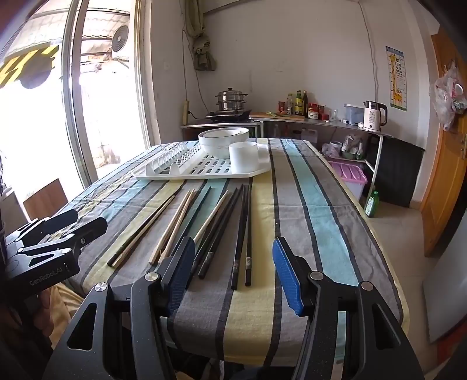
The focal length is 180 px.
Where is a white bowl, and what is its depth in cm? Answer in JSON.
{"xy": [214, 141], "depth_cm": 47.4}
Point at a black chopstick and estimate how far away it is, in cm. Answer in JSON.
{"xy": [222, 223], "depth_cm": 27.2}
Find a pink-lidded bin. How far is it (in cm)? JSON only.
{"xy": [354, 177], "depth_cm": 121.7}
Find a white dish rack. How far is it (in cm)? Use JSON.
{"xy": [177, 169], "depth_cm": 43.3}
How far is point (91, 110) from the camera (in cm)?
193.3
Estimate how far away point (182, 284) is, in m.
0.084
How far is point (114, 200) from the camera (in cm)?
36.2
